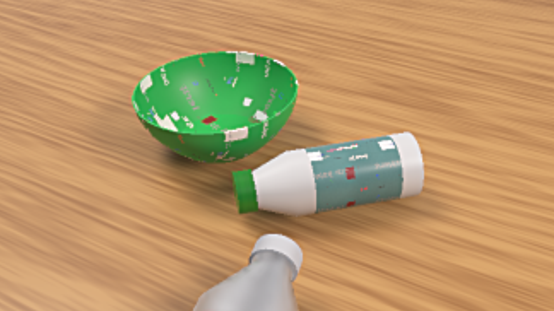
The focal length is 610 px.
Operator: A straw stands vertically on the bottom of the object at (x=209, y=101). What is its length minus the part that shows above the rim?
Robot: About 0.046 metres.
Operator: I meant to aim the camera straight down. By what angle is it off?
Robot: About 55 degrees.
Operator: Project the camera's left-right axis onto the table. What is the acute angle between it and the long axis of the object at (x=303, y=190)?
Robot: About 12 degrees.
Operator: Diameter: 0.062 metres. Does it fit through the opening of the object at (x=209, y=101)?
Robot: Yes.
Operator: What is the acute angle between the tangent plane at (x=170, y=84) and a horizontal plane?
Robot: About 65 degrees.
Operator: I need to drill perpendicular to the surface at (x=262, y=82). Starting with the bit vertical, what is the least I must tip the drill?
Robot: About 60 degrees.
